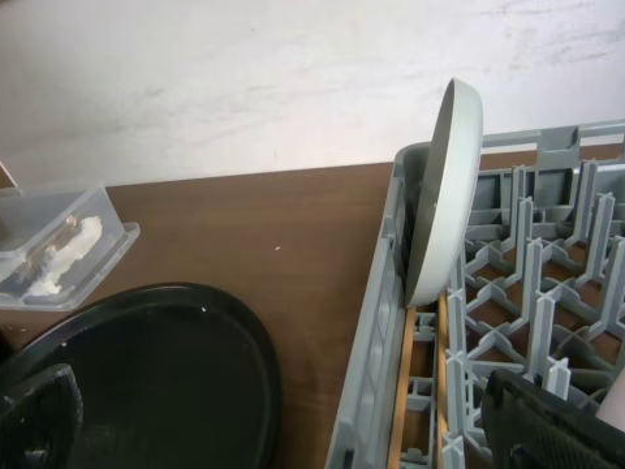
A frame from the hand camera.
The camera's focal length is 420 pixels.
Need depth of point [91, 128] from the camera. 0.794 meters.
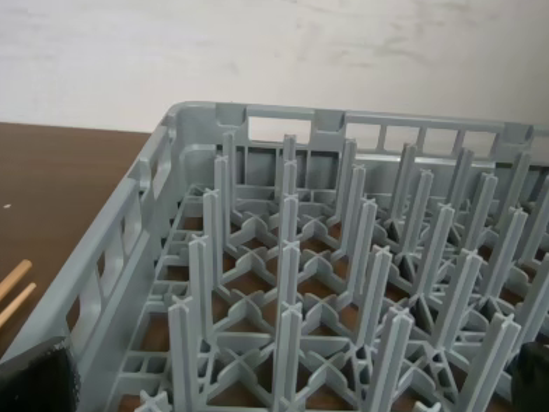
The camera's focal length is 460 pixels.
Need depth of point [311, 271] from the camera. 0.369 meters.
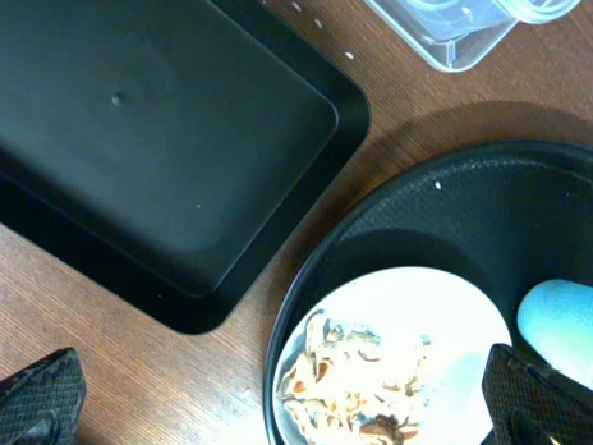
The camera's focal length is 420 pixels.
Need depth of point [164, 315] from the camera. 0.269 meters.
